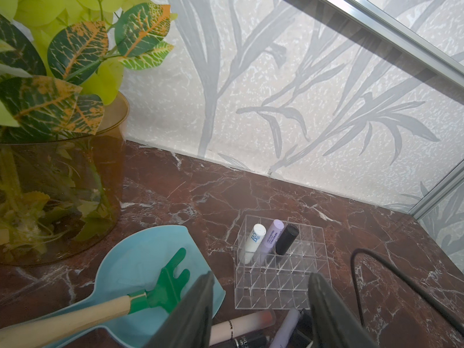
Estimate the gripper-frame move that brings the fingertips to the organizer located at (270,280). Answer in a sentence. Go 1.6 centimeters to the right, 19.3 centimeters down and 14.0 centimeters forward.
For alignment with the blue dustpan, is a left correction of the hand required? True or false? true
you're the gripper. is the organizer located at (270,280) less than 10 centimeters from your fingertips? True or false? false
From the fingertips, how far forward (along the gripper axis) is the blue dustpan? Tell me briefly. Looks like 11.8 centimeters.
